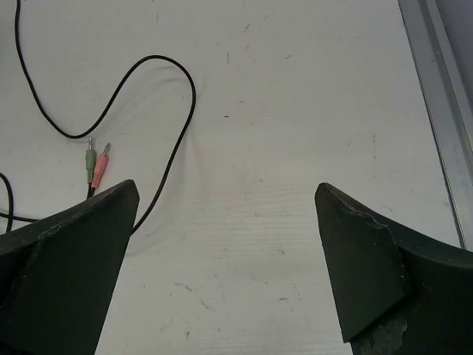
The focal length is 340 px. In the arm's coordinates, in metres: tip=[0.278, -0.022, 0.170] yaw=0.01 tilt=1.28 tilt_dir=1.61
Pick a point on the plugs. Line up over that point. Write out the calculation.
Plugs: at (101, 165)
Going straight down, the gripper lands at: (252, 240)
Error right in the picture ~ -0.146 m
Error up in the picture ~ 0.071 m
Picture right, in the arm's axes = (cos(yaw), sin(yaw)) = (cos(0.01), sin(0.01)) = (1.000, 0.010)
Picture up, in the arm's axes = (-sin(yaw), cos(yaw)) = (-0.010, 1.000)
Move = error right * picture right + error up * picture up = -0.146 * (1.000, 0.010) + 0.071 * (-0.010, 1.000) = (-0.147, 0.070) m
Target = tip + move = (0.278, -0.022) + (-0.147, 0.070) = (0.131, 0.048) m
Length of the move = sqrt((-0.147)**2 + 0.070**2) = 0.163 m
Lined up already (within 0.02 m)? 0.163 >= 0.02, so no
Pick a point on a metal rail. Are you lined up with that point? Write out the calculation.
Metal rail: at (445, 114)
Going straight down, the gripper lands at: (252, 240)
Error right in the picture ~ 0.185 m
Error up in the picture ~ 0.114 m
Picture right, in the arm's axes = (cos(yaw), sin(yaw)) = (cos(0.01), sin(0.01)) = (1.000, 0.010)
Picture up, in the arm's axes = (-sin(yaw), cos(yaw)) = (-0.010, 1.000)
Move = error right * picture right + error up * picture up = 0.185 * (1.000, 0.010) + 0.114 * (-0.010, 1.000) = (0.184, 0.116) m
Target = tip + move = (0.278, -0.022) + (0.184, 0.116) = (0.462, 0.094) m
Length of the move = sqrt(0.184**2 + 0.116**2) = 0.218 m
Lined up (within 0.02 m)? 0.218 >= 0.02, so no
